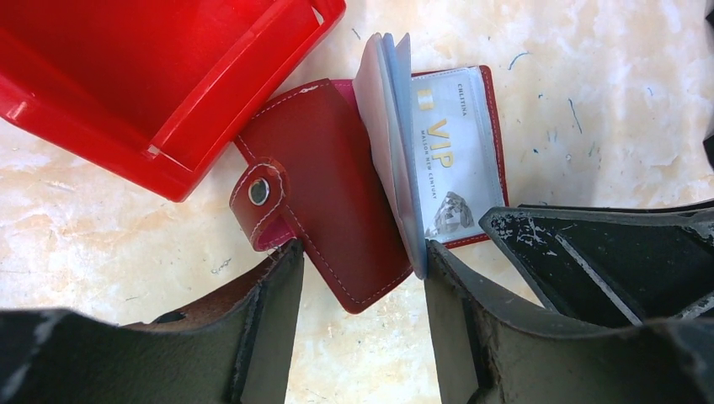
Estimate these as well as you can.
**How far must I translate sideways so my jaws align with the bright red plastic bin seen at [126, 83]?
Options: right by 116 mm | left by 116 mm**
left by 116 mm

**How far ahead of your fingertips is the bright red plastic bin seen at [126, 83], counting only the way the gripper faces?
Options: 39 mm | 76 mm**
76 mm

